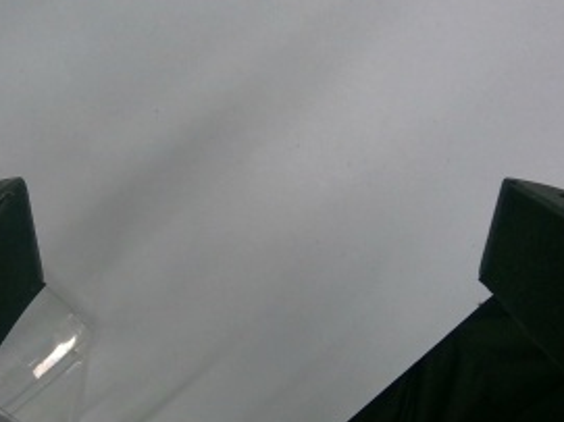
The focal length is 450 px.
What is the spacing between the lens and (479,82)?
0.196 m

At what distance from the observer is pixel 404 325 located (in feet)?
0.696

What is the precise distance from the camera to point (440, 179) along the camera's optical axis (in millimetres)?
201

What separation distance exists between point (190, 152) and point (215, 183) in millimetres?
15

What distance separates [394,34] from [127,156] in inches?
4.40

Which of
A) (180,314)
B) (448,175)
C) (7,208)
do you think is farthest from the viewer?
(448,175)

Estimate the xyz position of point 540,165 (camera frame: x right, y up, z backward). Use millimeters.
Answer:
(116, 21, -215)

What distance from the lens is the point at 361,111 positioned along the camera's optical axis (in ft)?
0.598

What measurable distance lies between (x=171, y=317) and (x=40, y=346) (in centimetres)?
5.0

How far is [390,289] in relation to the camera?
8.09 inches

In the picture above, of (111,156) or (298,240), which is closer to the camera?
(111,156)

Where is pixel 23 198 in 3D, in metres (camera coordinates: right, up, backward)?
(-0.048, 0.002, -0.079)

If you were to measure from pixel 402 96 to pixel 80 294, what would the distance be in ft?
0.484

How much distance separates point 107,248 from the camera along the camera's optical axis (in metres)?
0.162

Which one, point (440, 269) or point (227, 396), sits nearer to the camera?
point (227, 396)

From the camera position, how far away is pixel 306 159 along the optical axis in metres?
0.179

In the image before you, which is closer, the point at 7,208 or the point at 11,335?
the point at 7,208

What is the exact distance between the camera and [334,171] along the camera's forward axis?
0.604 feet

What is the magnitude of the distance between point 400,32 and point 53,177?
14.1cm

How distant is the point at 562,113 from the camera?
0.213 meters

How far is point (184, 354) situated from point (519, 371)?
0.247m

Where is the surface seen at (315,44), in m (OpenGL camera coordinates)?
(0.012, 0.062, -0.171)

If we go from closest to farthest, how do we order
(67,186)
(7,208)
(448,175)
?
(7,208) → (67,186) → (448,175)
